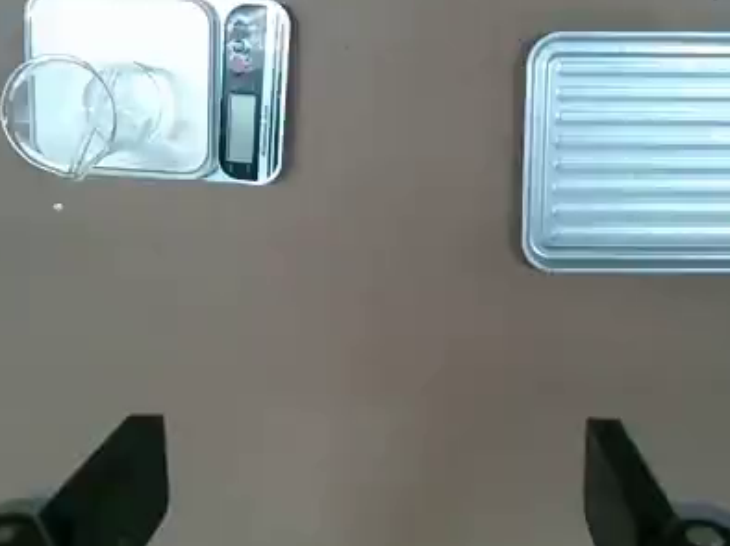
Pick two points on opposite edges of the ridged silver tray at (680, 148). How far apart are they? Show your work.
Actual span: about 19.7 cm
Opposite edges: (683, 34), (683, 271)
Span in the image = 271 - 34 = 237 px
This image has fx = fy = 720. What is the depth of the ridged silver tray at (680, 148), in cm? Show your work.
Distance from the camera = focal length * actual span / span in the image = 720 * 19.7 / 237 = 59.8 cm
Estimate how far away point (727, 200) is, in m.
0.604
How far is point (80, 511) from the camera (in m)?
0.107
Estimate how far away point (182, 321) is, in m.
0.625
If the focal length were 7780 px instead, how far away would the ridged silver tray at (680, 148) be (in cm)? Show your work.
Distance from the camera = focal length * actual span / span in the image = 7780 * 19.7 / 237 = 646.7 cm
